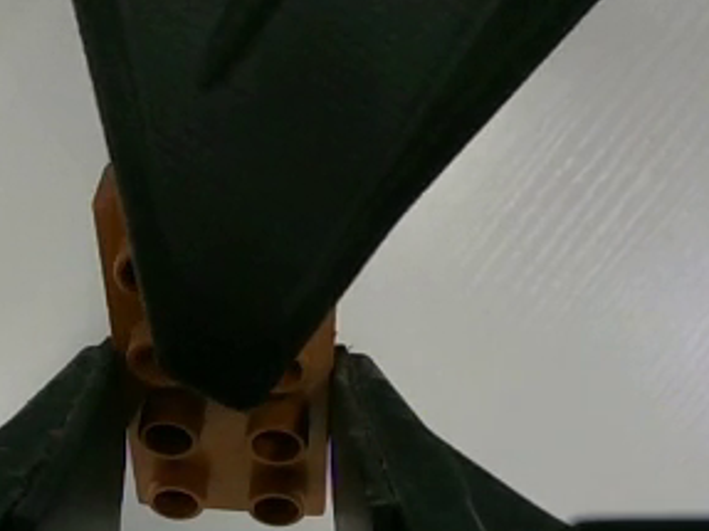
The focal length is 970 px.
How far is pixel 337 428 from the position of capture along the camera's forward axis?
0.131 metres

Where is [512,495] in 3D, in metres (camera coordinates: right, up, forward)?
(0.014, -0.021, 0.089)

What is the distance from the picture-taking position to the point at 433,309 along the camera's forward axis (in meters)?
0.322

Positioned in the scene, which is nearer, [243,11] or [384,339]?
[243,11]

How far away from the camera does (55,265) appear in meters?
0.316

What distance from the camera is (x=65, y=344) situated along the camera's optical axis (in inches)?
12.51

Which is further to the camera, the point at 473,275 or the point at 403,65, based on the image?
the point at 473,275

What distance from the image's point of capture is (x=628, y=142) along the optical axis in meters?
0.320

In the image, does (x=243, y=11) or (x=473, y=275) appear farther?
(x=473, y=275)

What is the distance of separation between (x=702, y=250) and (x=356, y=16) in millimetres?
260

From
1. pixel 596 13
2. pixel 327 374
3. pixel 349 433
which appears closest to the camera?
pixel 349 433

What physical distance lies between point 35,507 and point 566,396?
10.23 inches

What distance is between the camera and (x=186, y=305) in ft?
0.320

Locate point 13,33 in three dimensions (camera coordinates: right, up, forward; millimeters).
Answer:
(-112, 77, 309)

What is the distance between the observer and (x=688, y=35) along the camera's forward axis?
31.8cm

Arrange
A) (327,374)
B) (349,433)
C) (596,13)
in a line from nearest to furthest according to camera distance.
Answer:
(349,433) → (327,374) → (596,13)

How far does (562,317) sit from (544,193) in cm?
4.1

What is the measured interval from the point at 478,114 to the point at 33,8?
0.837 feet

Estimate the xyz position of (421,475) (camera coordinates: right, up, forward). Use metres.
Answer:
(0.006, -0.020, 0.095)

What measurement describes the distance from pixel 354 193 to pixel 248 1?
0.070ft

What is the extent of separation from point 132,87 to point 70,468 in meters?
0.041

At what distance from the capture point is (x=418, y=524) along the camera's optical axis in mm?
82

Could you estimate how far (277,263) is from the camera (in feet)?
0.319
